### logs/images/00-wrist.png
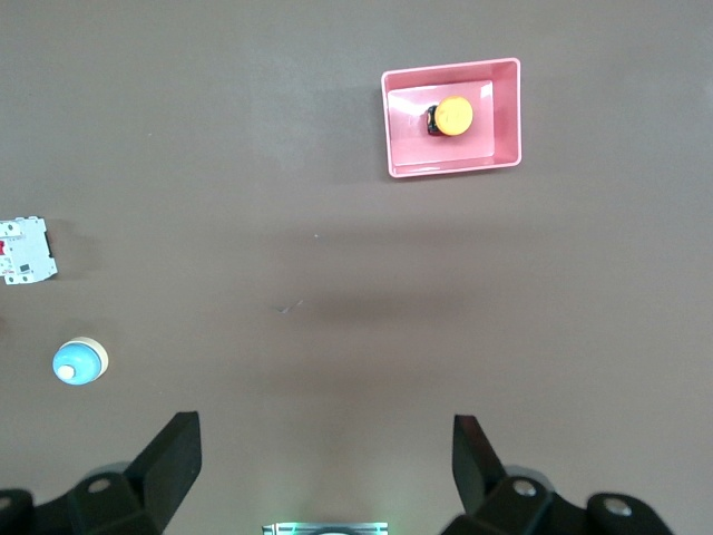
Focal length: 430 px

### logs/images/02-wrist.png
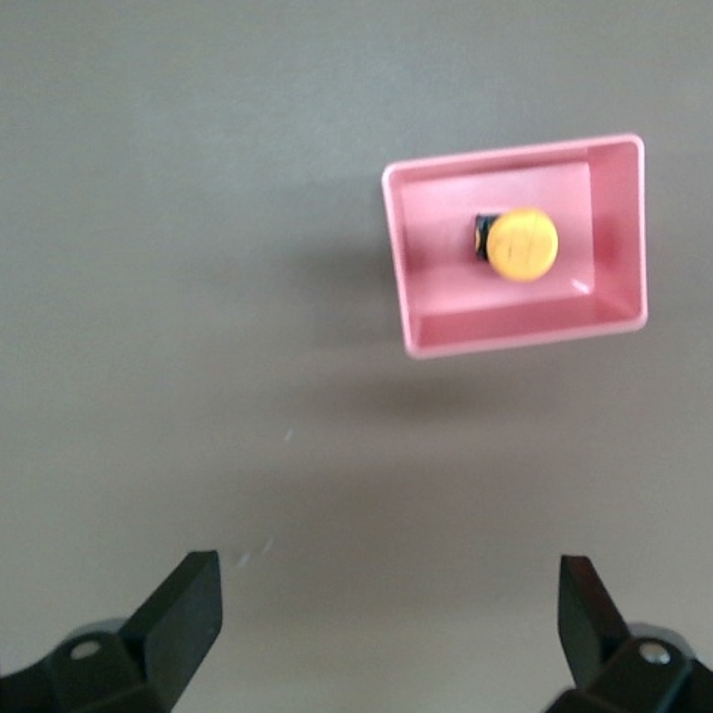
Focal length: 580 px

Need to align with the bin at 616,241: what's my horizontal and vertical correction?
12.8 cm to the right; 11.1 cm up
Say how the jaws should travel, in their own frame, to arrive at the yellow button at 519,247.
5.9 cm to the right; 10.3 cm up; 16.2 cm forward
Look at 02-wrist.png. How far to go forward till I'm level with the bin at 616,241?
About 21.1 cm
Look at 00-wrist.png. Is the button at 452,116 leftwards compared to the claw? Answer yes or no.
No
